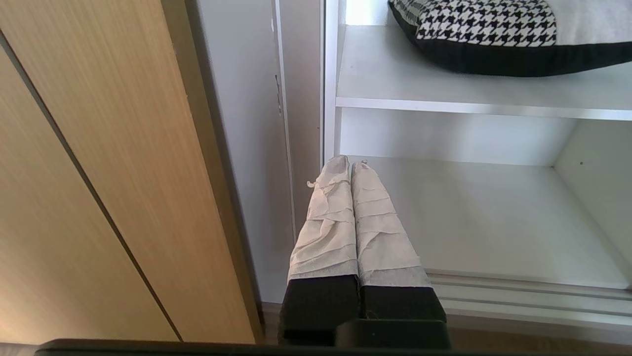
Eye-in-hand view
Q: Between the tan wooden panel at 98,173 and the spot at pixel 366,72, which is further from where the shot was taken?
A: the spot at pixel 366,72
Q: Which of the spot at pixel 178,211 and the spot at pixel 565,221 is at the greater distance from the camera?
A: the spot at pixel 565,221
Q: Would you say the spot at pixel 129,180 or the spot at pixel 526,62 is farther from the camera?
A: the spot at pixel 526,62
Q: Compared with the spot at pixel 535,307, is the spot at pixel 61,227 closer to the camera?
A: yes
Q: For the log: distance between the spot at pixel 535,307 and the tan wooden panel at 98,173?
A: 910mm
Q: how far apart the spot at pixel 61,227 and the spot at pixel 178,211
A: 207mm
